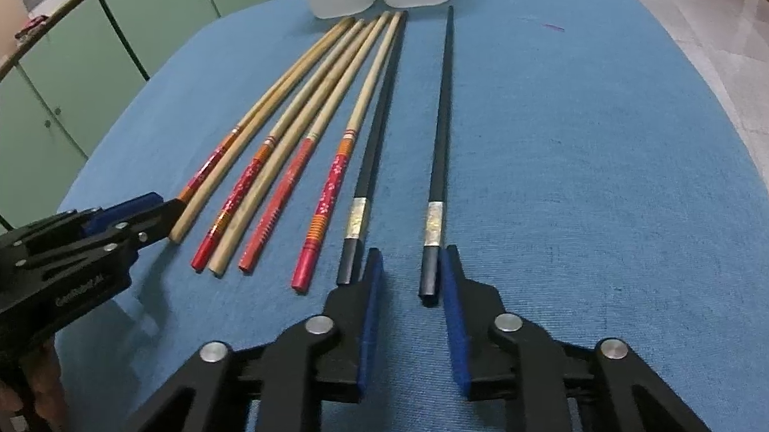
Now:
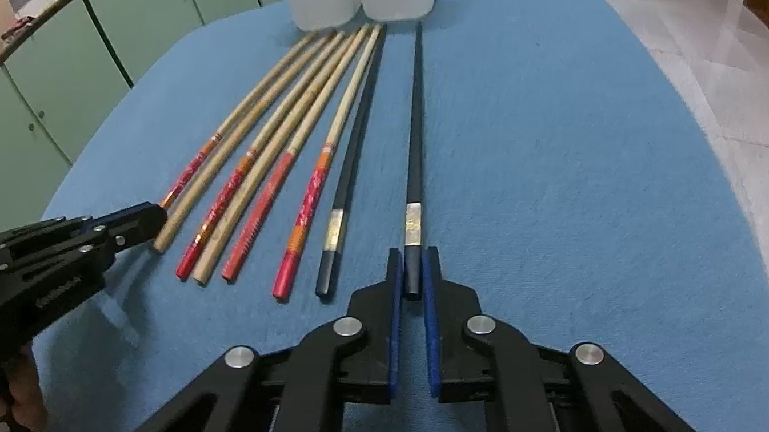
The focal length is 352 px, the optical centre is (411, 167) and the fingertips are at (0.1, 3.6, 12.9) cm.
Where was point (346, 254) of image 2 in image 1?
[368, 243]
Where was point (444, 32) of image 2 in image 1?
[464, 21]
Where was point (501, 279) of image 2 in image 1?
[524, 277]
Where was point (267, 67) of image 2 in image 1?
[285, 58]
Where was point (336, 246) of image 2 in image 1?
[359, 235]
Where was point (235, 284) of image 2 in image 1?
[252, 275]
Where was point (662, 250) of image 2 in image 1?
[683, 246]
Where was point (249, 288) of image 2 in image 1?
[267, 279]
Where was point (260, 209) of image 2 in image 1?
[279, 198]
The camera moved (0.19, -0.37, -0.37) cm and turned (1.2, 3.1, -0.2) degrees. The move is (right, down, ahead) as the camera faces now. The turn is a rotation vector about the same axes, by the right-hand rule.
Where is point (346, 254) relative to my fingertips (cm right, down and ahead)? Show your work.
Match in image 1: (368, 243)
Lens distortion: small
Without the rotation = (368, 243) rotated by (-1.2, -3.1, 0.2) degrees = (348, 251)
Shift in y = 251 - 254 = -3 px, too small to triangulate
Depth by eye ≈ 14.3 cm
Right of the camera = (x - centre x) · depth / focal length = (346 - 411) · 14.3 / 352 = -2.6 cm
Down from the camera = (y - centre y) · depth / focal length = (254 - 167) · 14.3 / 352 = 3.5 cm
From the fingertips = (right, down, depth) - fingertips = (-2.6, 3.5, 14.3) - (0.1, 3.6, 12.9) = (-2.7, -0.1, 1.4) cm
Would the fingertips close on that exact spot? maybe
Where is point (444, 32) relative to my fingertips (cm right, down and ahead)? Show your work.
Match in image 1: (464, 21)
Lens distortion: small
Without the rotation = (464, 21) rotated by (-1.2, -3.1, 0.2) degrees = (445, 31)
Shift in x = 445 - 444 = 1 px, too small to triangulate
Depth by eye ≈ 26.8 cm
Right of the camera ≈ 2.7 cm
Down from the camera ≈ -11.0 cm
From the fingertips = (right, down, depth) - fingertips = (2.7, -11.0, 26.8) - (0.1, 3.6, 12.9) = (2.6, -14.6, 13.9) cm
Would the fingertips close on that exact spot? no
